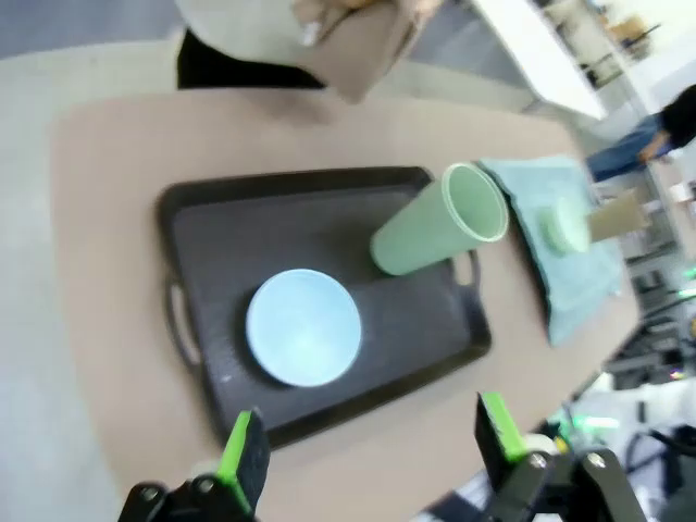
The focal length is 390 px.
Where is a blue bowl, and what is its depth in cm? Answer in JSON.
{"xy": [302, 327], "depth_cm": 40.0}
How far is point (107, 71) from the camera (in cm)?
123.9
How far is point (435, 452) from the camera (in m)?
0.508
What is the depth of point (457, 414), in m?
0.552
